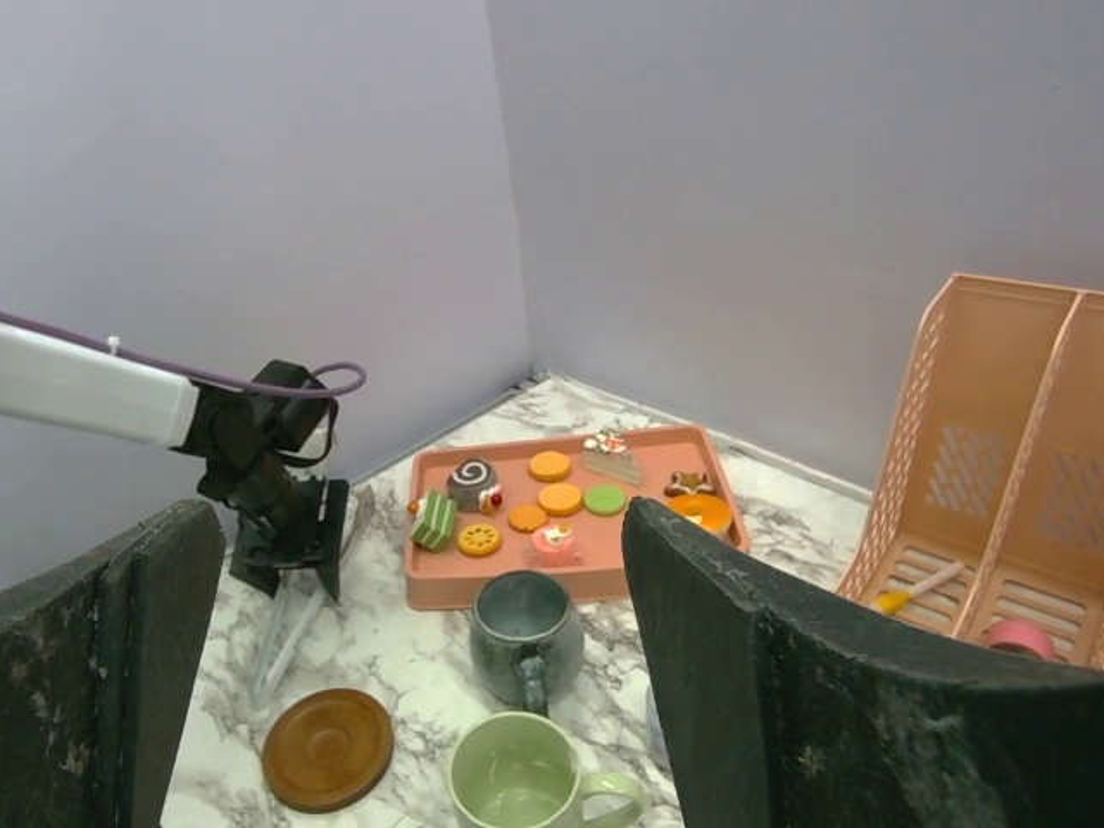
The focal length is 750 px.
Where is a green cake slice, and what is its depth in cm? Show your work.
Location: (432, 533)
Edges: (432, 551), (436, 492)
Span in pixels = sqrt((436 - 432)^2 + (551 - 492)^2) = 59 px
Physical span ≈ 6.4 cm
Distance from the camera = focal length * physical span / span in pixels = 750 * 6.4 / 59 = 81.4 cm
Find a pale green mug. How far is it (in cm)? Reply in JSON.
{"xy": [518, 784], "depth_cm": 53.6}
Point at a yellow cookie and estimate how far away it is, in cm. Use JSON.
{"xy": [478, 542], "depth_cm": 77.3}
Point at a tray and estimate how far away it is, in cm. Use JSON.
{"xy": [447, 577], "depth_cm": 72.4}
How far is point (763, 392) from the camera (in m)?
0.844
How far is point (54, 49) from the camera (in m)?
0.647
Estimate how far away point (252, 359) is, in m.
0.863
